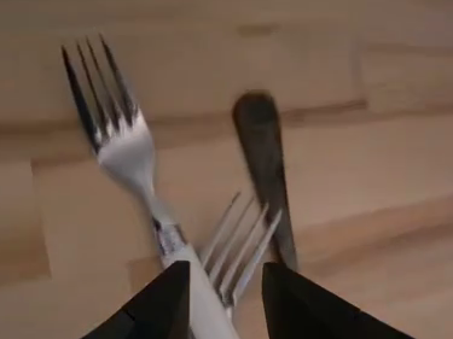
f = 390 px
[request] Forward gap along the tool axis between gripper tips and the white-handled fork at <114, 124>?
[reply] 6.2 centimetres
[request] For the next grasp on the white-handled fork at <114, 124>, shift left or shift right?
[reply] Left
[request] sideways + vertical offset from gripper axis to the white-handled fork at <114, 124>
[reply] Left 4.3 centimetres, up 3.5 centimetres
